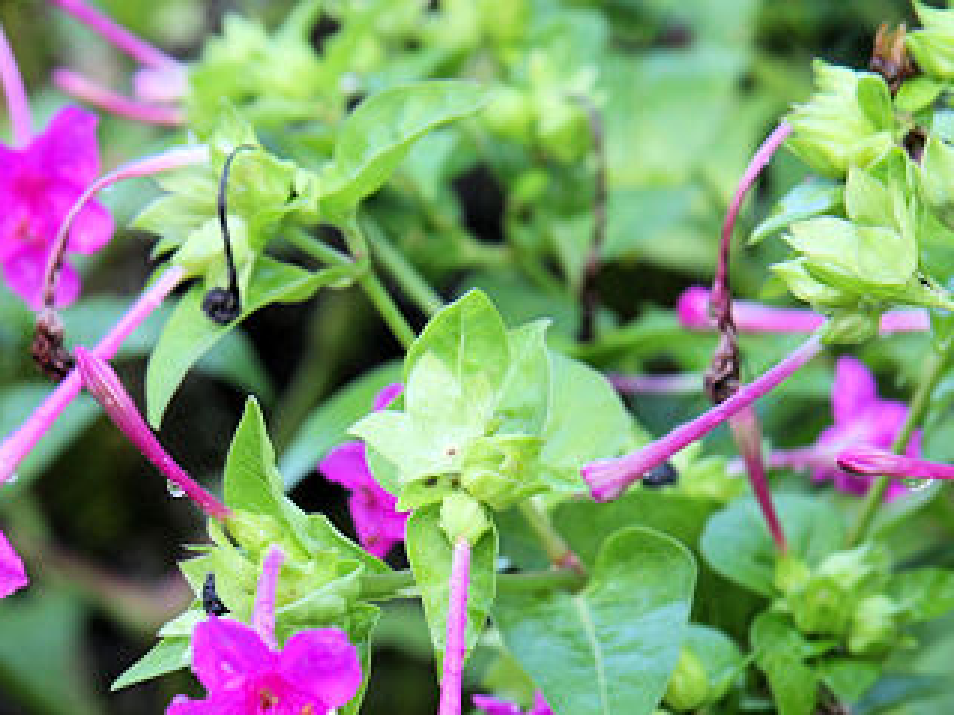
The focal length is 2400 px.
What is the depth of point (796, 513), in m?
0.34
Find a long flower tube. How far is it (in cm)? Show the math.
Location: (692, 432)
Endpoints: (590, 492), (820, 348)
Size in pixels = √((820 - 590)² + (492 - 348)²) = 271 px
Real size ≈ 3.3 cm
Depth = focal length × real size / size in pixels = 2400 × 3.3 / 271 = 29.2 cm
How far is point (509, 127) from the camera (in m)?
0.43
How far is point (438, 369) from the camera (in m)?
0.30
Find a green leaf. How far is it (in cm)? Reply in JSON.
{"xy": [605, 647], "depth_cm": 30.1}
